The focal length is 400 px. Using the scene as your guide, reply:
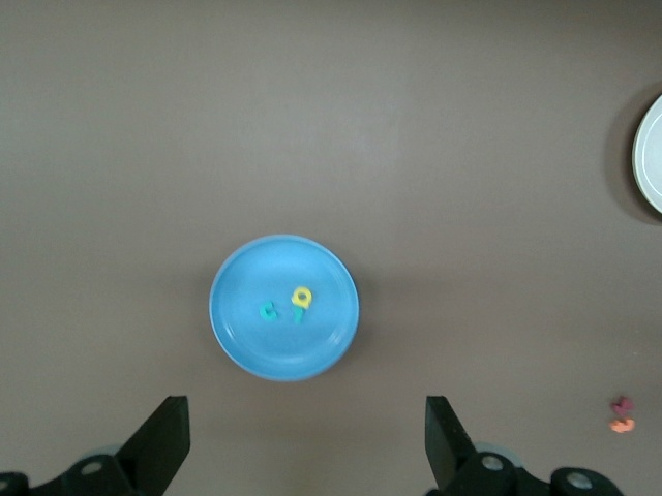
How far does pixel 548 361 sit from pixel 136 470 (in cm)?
60.2

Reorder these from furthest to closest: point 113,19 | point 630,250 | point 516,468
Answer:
1. point 630,250
2. point 113,19
3. point 516,468

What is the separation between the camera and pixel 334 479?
1.954 feet

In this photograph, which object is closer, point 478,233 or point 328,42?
point 328,42

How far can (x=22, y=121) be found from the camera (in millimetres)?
516

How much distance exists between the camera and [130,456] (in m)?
0.11

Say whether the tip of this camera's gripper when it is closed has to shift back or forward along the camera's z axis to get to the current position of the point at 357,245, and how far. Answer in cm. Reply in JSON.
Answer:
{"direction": "forward", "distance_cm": 38.5}

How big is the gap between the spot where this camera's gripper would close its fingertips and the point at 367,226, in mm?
397

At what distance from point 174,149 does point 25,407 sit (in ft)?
1.41

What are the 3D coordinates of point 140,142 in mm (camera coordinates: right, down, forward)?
(-255, -145, 523)

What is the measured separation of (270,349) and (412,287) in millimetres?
216

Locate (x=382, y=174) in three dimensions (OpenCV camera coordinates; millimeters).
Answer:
(64, -105, 536)

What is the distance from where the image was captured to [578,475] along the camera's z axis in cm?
9.6

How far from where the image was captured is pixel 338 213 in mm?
542

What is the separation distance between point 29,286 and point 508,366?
26.87 inches

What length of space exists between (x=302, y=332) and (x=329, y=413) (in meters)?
0.13

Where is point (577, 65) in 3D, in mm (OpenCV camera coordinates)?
(320, -246, 523)

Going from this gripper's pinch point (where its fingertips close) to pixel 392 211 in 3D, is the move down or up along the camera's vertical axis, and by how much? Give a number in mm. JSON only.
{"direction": "up", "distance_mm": 118}

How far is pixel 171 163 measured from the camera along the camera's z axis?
52.8cm

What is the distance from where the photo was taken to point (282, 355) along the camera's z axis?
56.1 cm

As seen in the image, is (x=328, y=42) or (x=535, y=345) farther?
(x=535, y=345)

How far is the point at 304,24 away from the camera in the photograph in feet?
1.67

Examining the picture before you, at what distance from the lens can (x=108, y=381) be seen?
56.8 centimetres

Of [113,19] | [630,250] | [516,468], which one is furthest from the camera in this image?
[630,250]

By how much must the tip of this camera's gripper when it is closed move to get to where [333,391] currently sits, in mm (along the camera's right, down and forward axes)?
(9, 138, 413)

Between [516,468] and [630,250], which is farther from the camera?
[630,250]

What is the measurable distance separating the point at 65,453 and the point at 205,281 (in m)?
0.33
